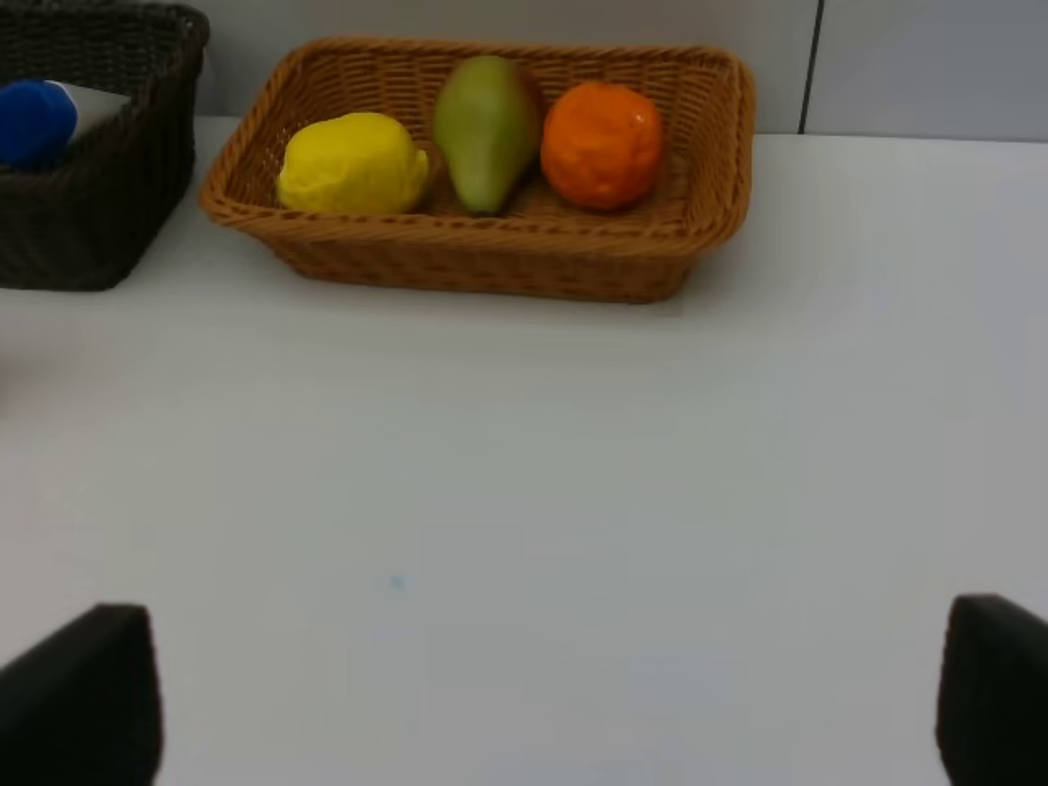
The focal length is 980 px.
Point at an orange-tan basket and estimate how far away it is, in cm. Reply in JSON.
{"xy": [475, 256], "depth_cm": 53.9}
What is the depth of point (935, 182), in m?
0.62
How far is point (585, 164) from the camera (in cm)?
56.6
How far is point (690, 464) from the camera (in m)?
0.48
